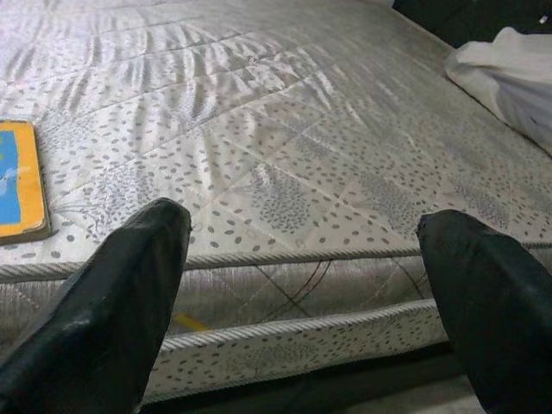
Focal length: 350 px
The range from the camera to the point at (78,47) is 0.527 meters.
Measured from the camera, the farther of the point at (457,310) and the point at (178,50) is the point at (178,50).
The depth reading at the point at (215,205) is 0.350 meters.
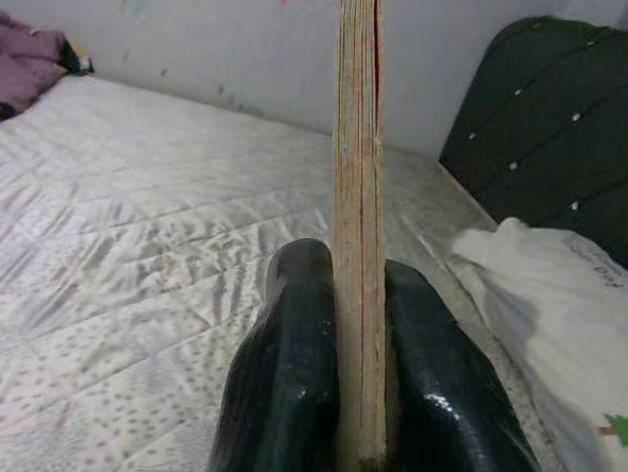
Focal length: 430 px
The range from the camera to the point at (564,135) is 1.088 meters.
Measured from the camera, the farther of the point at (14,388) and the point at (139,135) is the point at (139,135).
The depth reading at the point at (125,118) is 1.177 meters.
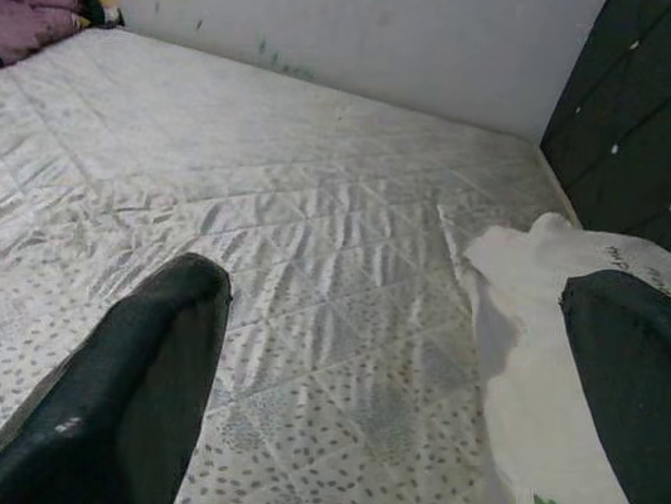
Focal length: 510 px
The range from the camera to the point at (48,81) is 1.120 meters.
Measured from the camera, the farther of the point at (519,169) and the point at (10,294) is the point at (519,169).
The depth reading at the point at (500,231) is 0.791 meters.
